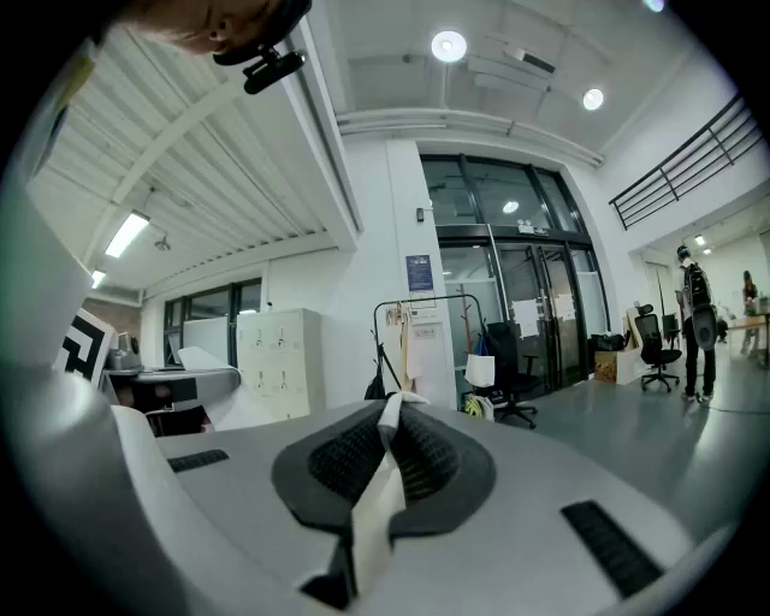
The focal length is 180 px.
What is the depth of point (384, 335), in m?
2.12
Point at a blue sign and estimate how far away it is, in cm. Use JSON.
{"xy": [419, 272], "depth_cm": 220.3}
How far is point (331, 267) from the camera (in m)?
2.27
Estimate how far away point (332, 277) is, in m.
2.25
